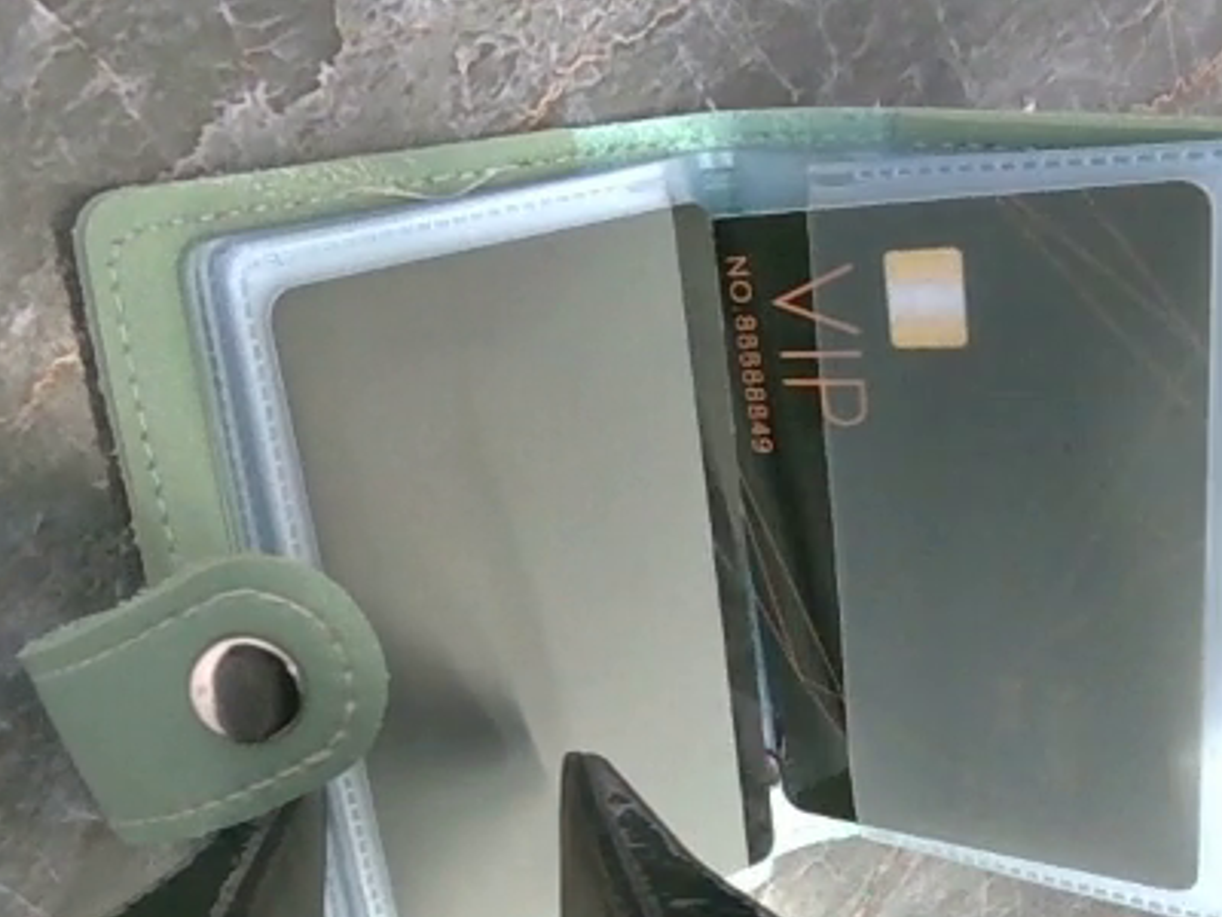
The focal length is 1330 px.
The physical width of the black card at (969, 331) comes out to 0.050 metres.
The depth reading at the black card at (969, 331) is 0.141 metres.
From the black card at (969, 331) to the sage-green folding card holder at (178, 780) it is 0.094 metres.
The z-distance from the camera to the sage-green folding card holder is 0.122 metres.
